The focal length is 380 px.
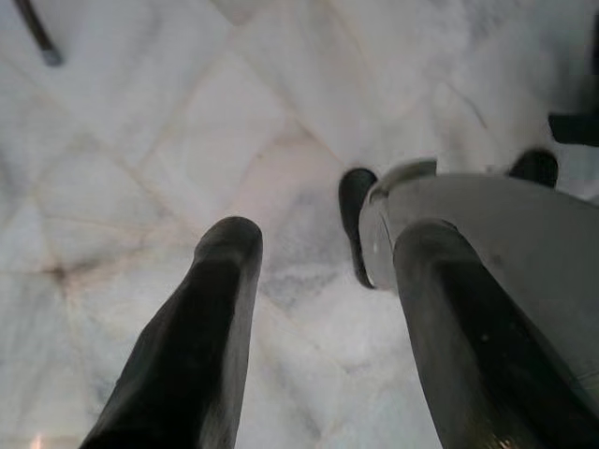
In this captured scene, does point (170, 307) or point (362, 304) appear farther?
point (362, 304)

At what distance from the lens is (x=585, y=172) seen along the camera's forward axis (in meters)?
0.576

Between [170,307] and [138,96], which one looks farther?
[138,96]

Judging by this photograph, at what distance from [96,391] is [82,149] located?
412 millimetres

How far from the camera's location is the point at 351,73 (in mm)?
562

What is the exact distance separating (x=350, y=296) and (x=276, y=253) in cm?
13.6

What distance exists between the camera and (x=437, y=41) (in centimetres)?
55.3

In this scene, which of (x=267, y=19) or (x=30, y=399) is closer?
(x=267, y=19)

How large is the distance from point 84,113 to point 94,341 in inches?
14.81

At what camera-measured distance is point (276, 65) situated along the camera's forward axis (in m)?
0.562

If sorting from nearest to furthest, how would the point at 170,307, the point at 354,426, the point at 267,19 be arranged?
the point at 170,307, the point at 267,19, the point at 354,426

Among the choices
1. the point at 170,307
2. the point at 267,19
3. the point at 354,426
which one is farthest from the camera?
the point at 354,426

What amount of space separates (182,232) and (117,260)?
12.0 centimetres

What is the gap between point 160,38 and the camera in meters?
0.560

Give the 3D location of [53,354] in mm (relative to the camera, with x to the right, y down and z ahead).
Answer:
(-425, 216, 636)

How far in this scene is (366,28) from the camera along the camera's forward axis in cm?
55.3

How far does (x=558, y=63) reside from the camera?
553mm

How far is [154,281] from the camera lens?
24.15 inches

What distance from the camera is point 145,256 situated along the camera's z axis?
0.609 m

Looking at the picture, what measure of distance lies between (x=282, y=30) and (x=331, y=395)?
585 mm

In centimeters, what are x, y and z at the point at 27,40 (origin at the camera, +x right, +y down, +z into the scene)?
(-41.7, -28.7, 56.2)

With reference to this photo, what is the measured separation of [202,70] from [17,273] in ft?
1.493

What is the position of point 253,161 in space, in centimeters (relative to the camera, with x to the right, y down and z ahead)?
(-7.5, -10.4, 58.2)
